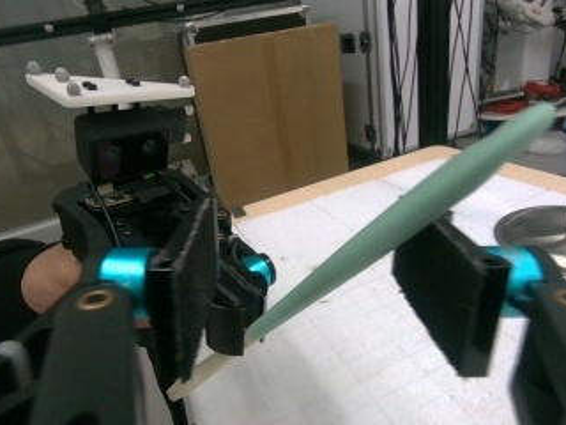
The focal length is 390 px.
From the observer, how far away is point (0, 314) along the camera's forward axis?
0.241 metres

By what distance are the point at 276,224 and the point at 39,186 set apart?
2.211 meters

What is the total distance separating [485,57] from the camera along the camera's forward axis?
2.899 metres

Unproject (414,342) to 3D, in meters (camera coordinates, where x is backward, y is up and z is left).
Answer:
(-0.323, -0.108, -0.109)

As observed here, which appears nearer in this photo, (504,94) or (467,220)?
(467,220)

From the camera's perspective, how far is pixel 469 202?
20.75 inches

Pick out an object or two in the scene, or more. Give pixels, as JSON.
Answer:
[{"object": "green handle", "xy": [413, 213]}]

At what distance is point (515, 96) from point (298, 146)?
1.786 metres

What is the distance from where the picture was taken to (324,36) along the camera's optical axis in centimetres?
186.9

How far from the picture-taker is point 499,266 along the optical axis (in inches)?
2.71

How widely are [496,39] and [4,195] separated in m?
3.427

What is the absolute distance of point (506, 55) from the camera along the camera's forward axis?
110.51 inches

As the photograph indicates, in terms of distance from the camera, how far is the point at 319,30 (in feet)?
6.073

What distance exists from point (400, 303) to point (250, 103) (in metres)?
1.592

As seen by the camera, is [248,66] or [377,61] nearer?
[248,66]

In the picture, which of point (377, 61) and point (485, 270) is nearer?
point (485, 270)

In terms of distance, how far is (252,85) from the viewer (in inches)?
70.63

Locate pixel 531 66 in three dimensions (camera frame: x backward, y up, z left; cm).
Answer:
(-276.1, 103.0, -174.8)
